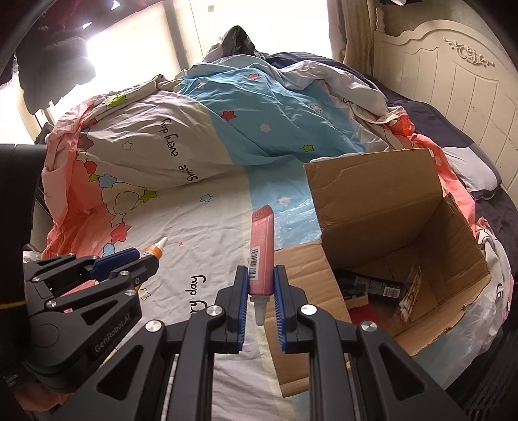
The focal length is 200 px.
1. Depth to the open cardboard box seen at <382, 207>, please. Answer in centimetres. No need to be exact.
22 centimetres
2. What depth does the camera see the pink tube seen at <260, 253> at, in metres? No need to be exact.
0.12 metres
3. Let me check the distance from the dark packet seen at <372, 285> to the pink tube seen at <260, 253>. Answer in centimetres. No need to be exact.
26 centimetres
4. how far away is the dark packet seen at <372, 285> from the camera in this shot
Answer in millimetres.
277 millimetres
